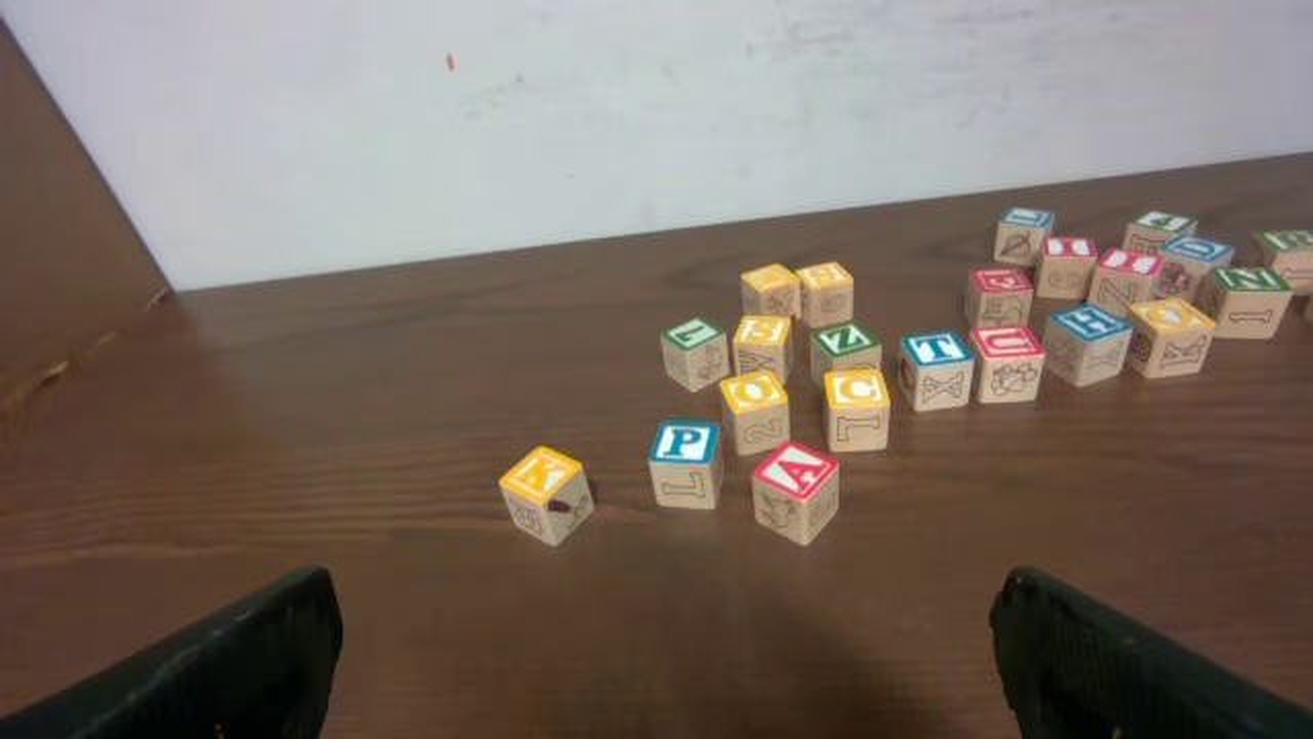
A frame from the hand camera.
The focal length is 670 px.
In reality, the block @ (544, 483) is 42 millimeters wide.
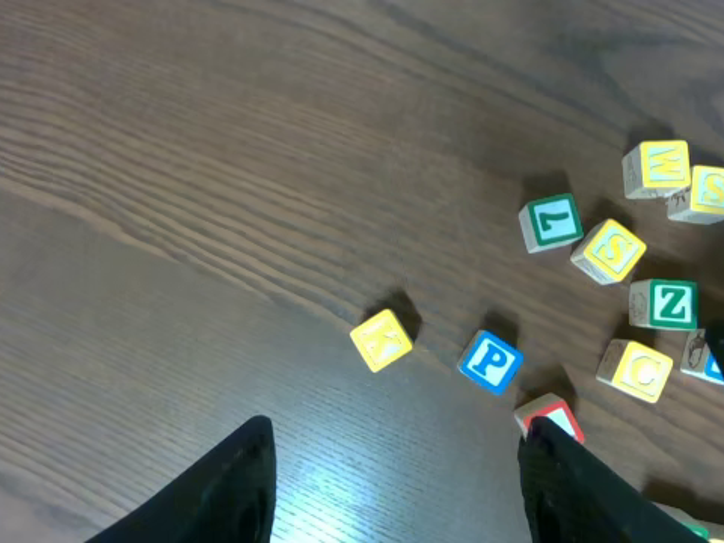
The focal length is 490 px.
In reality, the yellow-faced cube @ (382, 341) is 31 millimeters wide.
